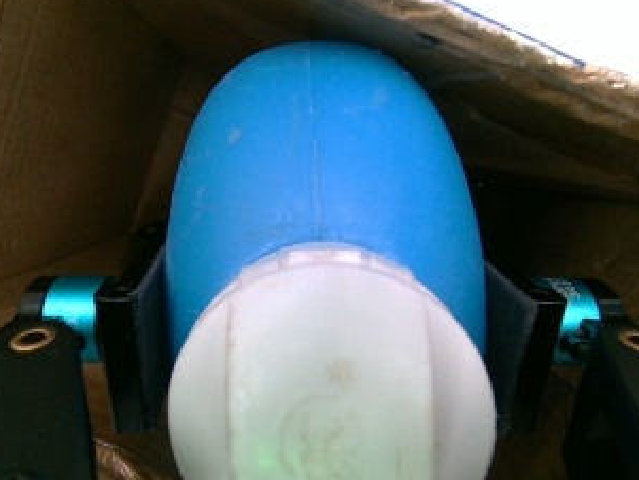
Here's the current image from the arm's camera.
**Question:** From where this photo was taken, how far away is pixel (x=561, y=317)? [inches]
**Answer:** 3 inches

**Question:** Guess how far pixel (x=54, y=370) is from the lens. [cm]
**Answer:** 6 centimetres

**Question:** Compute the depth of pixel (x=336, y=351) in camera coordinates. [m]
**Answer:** 0.06 metres

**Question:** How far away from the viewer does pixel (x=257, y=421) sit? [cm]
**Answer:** 6 centimetres

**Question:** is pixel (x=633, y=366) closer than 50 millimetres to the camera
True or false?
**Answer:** false

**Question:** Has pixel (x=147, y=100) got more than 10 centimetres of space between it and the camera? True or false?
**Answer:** true

